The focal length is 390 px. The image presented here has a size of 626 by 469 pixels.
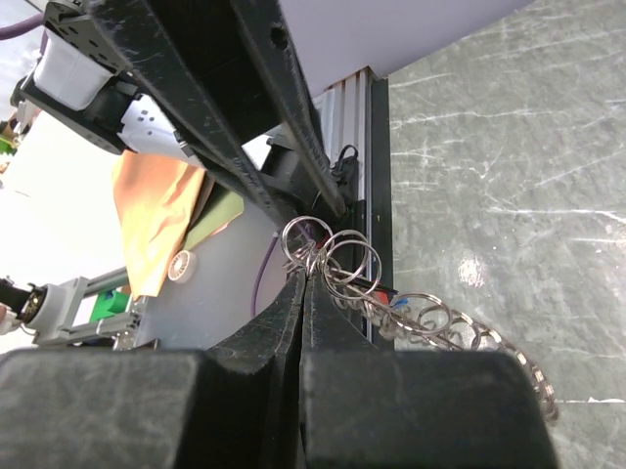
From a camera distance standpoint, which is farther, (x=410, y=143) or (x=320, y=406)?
(x=410, y=143)

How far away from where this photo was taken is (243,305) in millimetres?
593

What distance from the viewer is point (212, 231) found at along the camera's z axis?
736 mm

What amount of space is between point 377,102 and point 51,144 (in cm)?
166.6

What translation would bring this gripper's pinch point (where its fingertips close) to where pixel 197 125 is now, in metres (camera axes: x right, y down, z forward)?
(-0.048, -0.065, 0.017)

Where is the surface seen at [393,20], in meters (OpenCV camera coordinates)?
(0.115, -0.332, 0.596)

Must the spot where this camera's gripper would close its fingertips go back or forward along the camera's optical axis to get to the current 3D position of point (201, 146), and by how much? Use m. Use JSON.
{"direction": "forward", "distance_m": 0.052}

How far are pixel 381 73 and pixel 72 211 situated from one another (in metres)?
1.10

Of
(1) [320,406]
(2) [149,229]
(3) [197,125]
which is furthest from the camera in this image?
(2) [149,229]

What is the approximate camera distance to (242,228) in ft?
2.25

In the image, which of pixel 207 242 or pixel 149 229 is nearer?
pixel 207 242

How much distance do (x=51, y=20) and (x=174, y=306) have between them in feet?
1.74

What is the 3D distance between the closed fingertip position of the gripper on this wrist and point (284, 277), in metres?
0.42

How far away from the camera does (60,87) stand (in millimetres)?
400

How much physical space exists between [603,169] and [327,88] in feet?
1.60

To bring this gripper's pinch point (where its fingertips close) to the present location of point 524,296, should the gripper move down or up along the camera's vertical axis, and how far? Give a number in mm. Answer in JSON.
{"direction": "down", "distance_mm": 43}

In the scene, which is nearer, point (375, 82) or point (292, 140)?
point (292, 140)

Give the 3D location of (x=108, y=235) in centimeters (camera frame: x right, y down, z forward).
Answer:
(-58.3, 1.0, 105.0)

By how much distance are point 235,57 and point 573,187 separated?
36.2 centimetres

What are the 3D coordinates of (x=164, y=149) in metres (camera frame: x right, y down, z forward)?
(-0.191, -0.102, 0.472)

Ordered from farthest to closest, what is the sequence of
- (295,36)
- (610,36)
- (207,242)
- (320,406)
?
(207,242)
(295,36)
(610,36)
(320,406)

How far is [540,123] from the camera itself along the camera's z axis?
1.426 feet

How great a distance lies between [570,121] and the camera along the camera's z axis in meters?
0.41

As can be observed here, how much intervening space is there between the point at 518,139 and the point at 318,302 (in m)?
0.43

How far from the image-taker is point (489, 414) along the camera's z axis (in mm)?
30

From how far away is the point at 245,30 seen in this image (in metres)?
0.16

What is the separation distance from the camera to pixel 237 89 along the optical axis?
180mm
